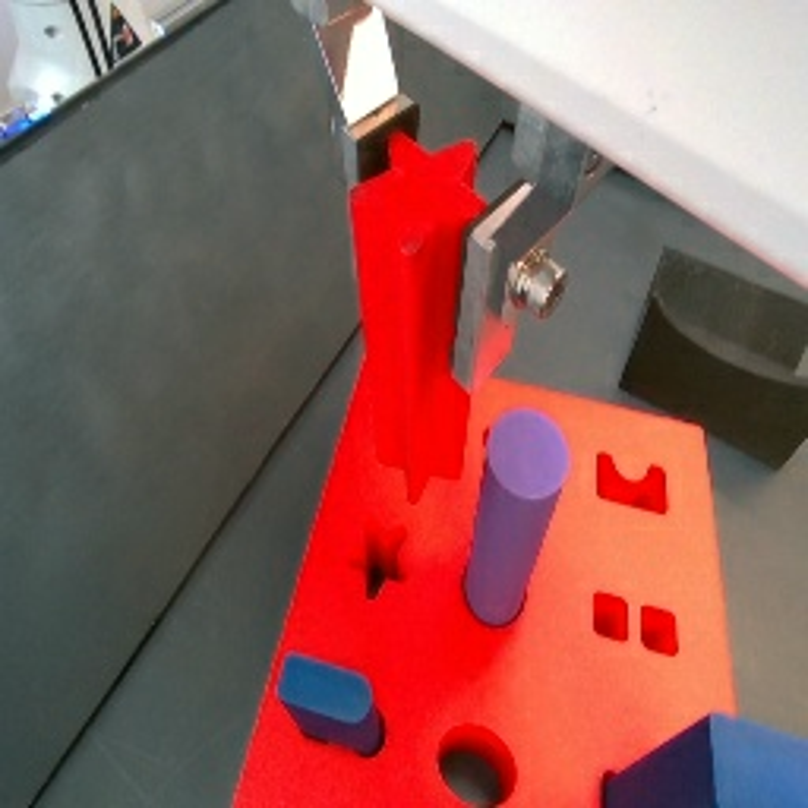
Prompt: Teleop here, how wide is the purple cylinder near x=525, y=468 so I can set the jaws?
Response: 2.8 cm.

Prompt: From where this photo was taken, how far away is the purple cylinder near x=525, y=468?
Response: 19.2 cm.

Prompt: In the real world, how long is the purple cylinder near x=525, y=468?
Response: 9.8 cm.

